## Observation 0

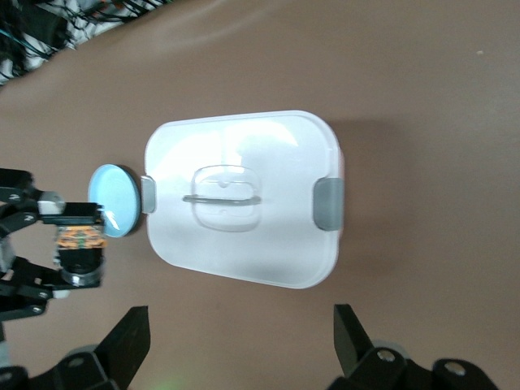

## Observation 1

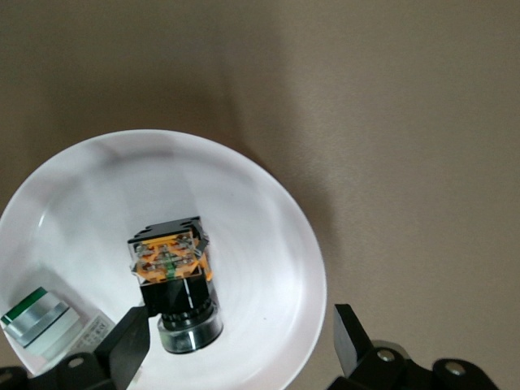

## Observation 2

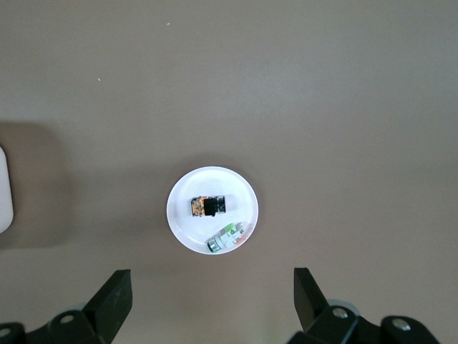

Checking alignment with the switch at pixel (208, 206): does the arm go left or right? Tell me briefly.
Going by the photo, left.
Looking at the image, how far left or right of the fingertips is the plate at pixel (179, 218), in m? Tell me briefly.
Around 0.090 m to the left.
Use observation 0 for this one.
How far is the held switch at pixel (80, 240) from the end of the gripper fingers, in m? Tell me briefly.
0.299 m in a straight line.
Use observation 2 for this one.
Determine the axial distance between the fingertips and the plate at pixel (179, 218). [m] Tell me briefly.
I'd say 0.403 m.
